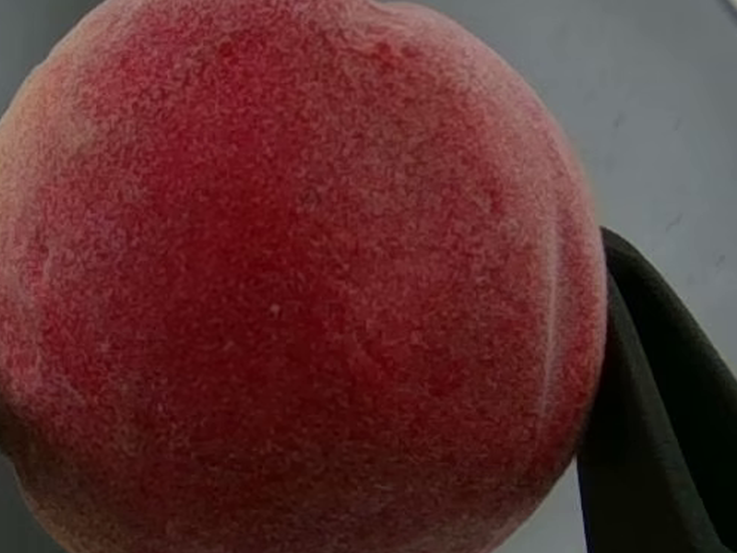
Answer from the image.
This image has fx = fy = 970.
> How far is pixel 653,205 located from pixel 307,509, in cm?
10.9
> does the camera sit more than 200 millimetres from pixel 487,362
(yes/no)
No
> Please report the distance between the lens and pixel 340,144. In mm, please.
93
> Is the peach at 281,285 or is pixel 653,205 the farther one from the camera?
pixel 653,205
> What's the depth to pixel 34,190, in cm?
9.4
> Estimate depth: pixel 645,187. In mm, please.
183
